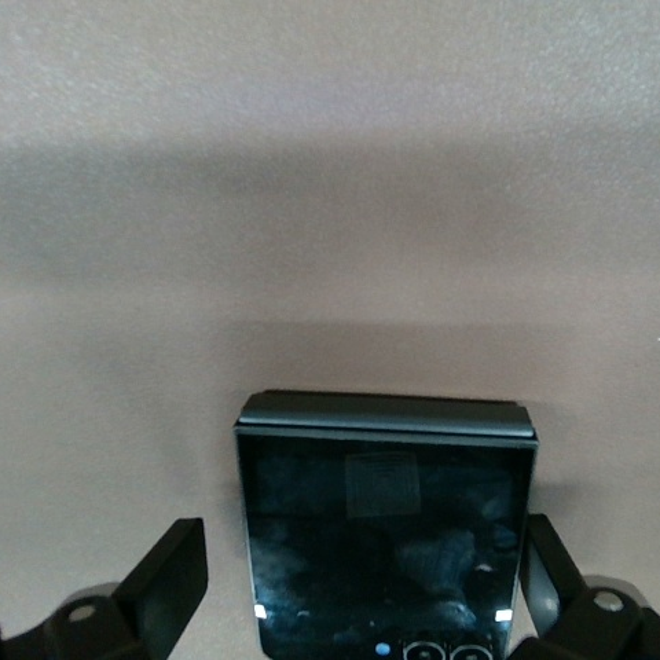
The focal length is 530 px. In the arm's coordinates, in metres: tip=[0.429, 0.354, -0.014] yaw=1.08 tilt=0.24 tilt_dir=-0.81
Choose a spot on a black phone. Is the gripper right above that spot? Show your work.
Black phone: pixel (384, 538)
Where the gripper would land: (362, 525)
Offset right in the image ≈ 0.009 m
Offset up in the image ≈ 0.016 m, ignoring height (the point only appears below the landing spot because of the viewpoint)
Image right, in the arm's axes = (cos(yaw), sin(yaw)) = (cos(1.08), sin(1.08)) = (0.471, 0.882)
Image up, in the arm's axes = (-sin(yaw), cos(yaw)) = (-0.882, 0.471)
Move = offset right · image right + offset up · image up = 0.009 · (0.471, 0.882) + 0.016 · (-0.882, 0.471) = (-0.010, 0.015) m
Goal = tip + move = (0.429, 0.354) + (-0.010, 0.015) = (0.419, 0.369) m
Length of the move = √((-0.010)² + 0.015²) = 0.018 m
Lined up (within 0.02 m)? 0.018 < 0.02, so yes
